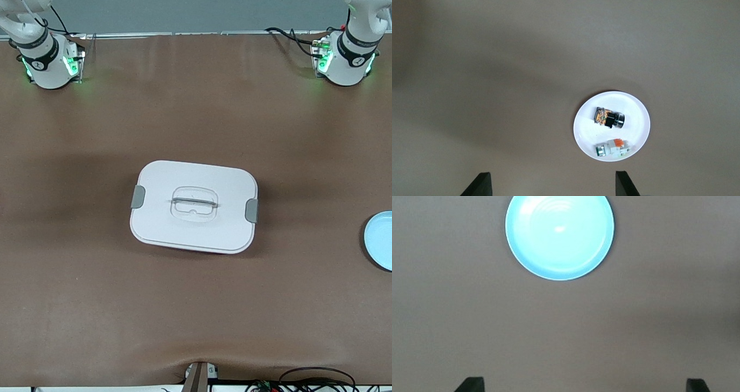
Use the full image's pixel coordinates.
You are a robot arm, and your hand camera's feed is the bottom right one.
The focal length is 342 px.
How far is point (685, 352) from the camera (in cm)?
62.8
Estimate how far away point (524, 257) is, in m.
0.596
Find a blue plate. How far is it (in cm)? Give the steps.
Position in the image: (559, 226)
Edge pixels: (505, 225), (614, 225)
Apparent size = 614 - 505 = 109 px
True size ≈ 18.6 cm
Distance from the camera = focal length · true size / apparent size = 342 · 18.6 / 109 = 58.4 cm
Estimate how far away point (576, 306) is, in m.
0.616
